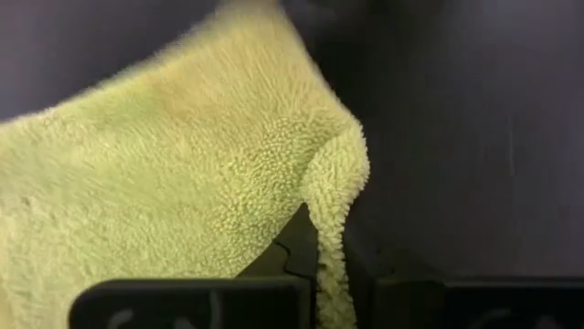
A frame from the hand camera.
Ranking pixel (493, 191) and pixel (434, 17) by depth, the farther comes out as pixel (434, 17).
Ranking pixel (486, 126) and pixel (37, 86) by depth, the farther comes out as pixel (37, 86).
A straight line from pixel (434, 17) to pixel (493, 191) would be 93 mm long.
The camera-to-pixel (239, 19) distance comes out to 138 mm.
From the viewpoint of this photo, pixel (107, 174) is 124 mm away.
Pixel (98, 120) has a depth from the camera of 128 mm.
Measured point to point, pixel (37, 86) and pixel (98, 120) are 56 mm apart.
